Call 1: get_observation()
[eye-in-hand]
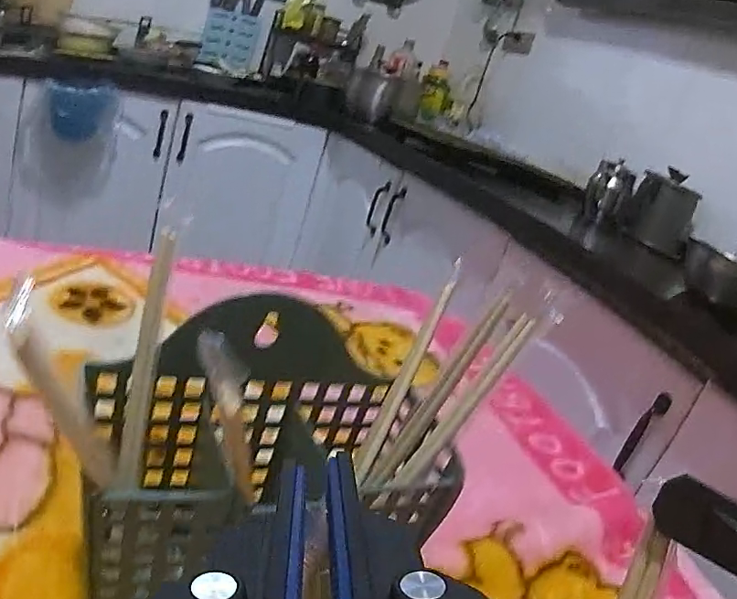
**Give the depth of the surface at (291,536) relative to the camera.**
0.090 meters

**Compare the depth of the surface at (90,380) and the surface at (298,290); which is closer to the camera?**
the surface at (90,380)

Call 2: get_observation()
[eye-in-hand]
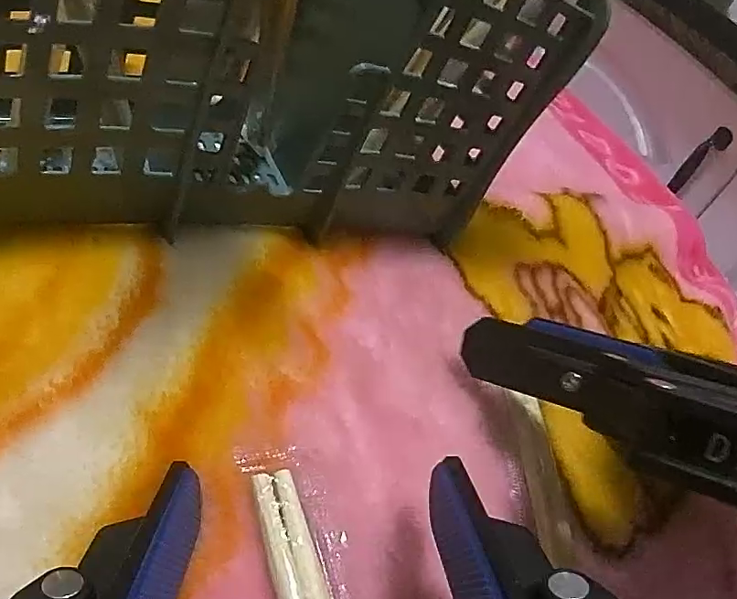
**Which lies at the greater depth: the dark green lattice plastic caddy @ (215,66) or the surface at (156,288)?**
the surface at (156,288)

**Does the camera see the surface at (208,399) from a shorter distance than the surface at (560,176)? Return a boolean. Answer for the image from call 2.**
true

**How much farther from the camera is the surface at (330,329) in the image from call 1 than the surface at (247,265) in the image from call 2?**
0.118 meters

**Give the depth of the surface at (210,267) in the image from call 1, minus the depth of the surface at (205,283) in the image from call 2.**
0.532 meters

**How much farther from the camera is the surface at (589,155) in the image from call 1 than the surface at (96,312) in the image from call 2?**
1.263 meters

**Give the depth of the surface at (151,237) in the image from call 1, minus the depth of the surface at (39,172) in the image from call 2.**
1.323 meters

